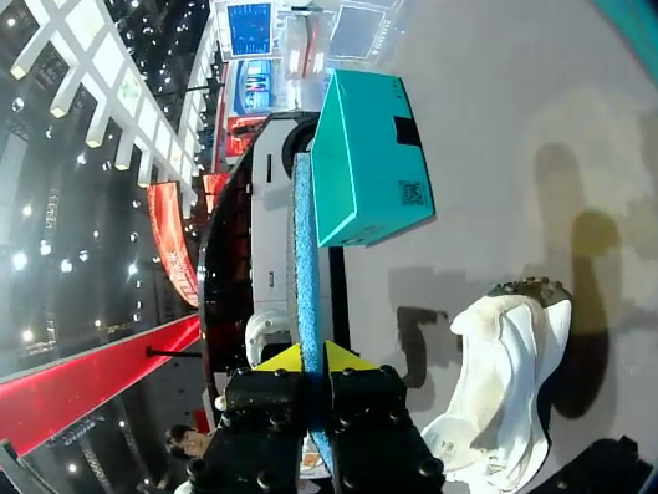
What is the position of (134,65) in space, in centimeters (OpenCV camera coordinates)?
(-469.2, -452.3, 397.5)

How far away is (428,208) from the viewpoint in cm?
41.1

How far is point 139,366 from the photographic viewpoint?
4.766m

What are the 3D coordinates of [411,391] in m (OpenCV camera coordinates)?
(0.184, 0.316, 0.500)

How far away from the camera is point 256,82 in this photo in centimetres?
614.1

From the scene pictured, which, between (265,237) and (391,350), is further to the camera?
(265,237)

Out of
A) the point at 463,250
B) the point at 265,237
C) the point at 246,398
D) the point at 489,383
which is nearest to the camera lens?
the point at 246,398

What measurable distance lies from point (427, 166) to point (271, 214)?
2.361 meters

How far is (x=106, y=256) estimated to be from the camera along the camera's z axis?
4340mm

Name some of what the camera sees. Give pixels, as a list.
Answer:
- insole (306, 248)

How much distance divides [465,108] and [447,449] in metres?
0.410

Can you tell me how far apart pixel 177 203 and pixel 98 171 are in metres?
2.304

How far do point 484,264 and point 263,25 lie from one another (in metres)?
7.326

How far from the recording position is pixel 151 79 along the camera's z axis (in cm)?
480.0

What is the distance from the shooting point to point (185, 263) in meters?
6.014

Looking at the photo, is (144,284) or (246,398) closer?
(246,398)

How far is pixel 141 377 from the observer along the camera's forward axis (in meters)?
4.697

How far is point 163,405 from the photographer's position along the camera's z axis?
16.482ft
